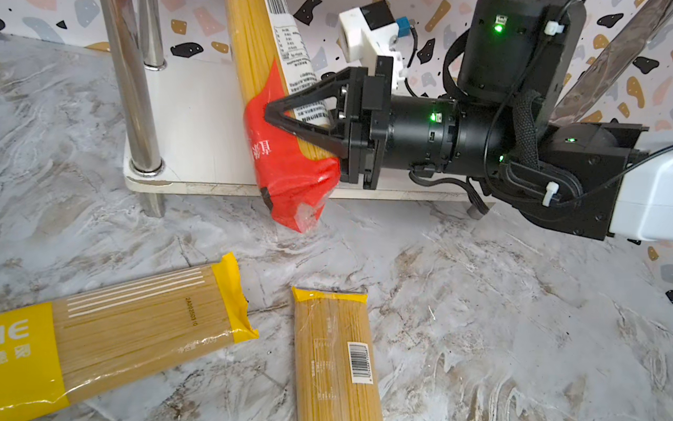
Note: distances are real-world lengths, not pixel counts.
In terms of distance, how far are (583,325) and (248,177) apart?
49.6 cm

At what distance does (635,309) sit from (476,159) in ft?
1.583

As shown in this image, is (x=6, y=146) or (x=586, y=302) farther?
(x=586, y=302)

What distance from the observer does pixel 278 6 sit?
339mm

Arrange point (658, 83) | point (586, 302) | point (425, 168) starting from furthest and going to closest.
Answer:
point (658, 83)
point (586, 302)
point (425, 168)

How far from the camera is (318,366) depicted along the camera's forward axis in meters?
0.320

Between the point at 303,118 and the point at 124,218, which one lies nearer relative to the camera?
the point at 303,118

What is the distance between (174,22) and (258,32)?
305 mm

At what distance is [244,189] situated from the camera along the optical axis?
37.9 centimetres

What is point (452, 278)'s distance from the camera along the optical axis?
0.469 m

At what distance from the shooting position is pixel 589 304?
52.1 centimetres

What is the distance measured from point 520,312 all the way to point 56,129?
616mm

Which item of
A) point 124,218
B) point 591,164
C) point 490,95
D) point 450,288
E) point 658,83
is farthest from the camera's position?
point 658,83

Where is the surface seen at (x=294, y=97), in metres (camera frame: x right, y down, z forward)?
(-0.035, -0.086, 0.308)

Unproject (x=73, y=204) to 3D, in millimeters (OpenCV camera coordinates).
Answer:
(-273, -4, 374)

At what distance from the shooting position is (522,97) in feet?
0.845

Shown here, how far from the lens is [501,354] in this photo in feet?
1.367

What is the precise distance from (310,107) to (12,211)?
1.010ft

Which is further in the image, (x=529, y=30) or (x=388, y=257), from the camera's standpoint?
(x=388, y=257)

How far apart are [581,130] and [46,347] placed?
1.432ft

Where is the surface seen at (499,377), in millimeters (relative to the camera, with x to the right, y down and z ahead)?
(192, 184, 397)

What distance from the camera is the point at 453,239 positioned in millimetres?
516

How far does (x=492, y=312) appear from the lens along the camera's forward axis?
0.453 metres
